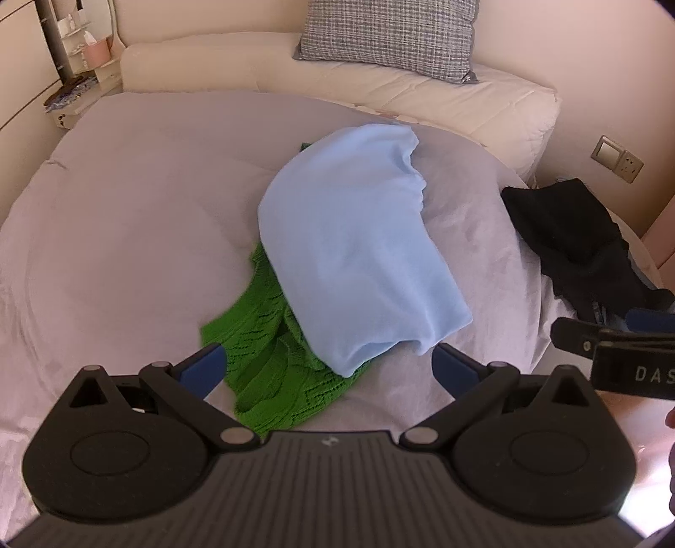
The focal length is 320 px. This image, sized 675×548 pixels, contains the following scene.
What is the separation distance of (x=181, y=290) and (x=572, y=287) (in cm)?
66.3

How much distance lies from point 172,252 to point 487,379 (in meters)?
0.504

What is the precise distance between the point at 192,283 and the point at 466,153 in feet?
1.776

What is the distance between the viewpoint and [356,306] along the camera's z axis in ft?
1.196

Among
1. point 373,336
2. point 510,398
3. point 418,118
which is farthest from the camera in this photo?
point 418,118

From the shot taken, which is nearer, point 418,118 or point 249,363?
point 249,363

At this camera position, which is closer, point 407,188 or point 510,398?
point 510,398

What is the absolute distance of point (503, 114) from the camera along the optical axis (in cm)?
52.3

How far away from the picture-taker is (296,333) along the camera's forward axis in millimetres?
392

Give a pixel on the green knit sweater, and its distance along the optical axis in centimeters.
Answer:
(274, 371), 42.8 centimeters

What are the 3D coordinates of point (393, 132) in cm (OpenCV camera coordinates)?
(11.1, -24.0, 50.7)

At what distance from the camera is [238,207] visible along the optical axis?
51.2 cm

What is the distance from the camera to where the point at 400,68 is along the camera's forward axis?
56.8cm

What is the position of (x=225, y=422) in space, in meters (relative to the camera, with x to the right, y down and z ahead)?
(-0.025, 0.037, 0.065)

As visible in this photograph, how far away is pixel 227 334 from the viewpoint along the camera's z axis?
43.2 centimetres

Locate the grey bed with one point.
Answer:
[126, 219]

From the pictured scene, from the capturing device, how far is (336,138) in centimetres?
49.0

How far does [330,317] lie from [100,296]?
40.7 centimetres

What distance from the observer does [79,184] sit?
1.933ft
